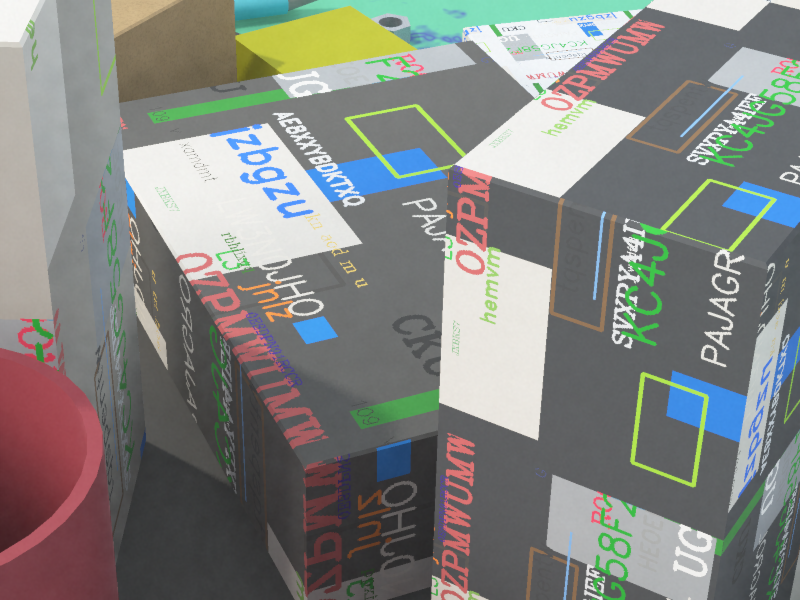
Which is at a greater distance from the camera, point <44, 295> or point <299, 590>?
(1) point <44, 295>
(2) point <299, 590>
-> 2
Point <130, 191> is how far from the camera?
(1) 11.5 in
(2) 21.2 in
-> 2
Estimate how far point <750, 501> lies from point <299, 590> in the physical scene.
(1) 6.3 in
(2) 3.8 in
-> 1
